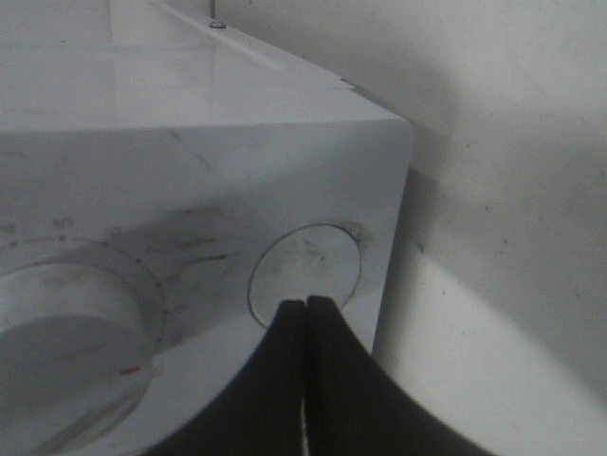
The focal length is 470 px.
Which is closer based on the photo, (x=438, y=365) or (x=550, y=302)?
(x=550, y=302)

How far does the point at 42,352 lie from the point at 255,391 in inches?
1.68

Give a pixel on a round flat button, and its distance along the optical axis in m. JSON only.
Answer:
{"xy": [318, 251], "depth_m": 0.129}

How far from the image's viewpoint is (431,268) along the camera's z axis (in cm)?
15.4

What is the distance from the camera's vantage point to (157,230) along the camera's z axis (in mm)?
105

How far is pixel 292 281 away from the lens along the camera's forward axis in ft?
0.424

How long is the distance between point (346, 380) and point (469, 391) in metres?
0.081

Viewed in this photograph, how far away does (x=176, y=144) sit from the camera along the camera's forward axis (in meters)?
0.100

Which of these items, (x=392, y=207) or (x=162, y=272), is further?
(x=392, y=207)

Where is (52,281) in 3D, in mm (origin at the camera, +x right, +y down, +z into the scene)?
(-48, 14, 92)

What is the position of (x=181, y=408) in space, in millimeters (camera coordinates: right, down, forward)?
(-33, 54, 130)

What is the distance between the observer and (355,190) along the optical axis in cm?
12.7

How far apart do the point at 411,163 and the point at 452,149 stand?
1.9 centimetres

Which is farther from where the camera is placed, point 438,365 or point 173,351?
point 438,365

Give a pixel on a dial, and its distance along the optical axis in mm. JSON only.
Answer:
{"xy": [66, 324], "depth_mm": 88}

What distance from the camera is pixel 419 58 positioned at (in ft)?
0.496

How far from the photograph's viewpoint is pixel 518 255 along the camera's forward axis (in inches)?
4.86

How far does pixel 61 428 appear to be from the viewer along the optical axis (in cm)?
9.7

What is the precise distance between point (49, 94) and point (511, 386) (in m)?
0.136
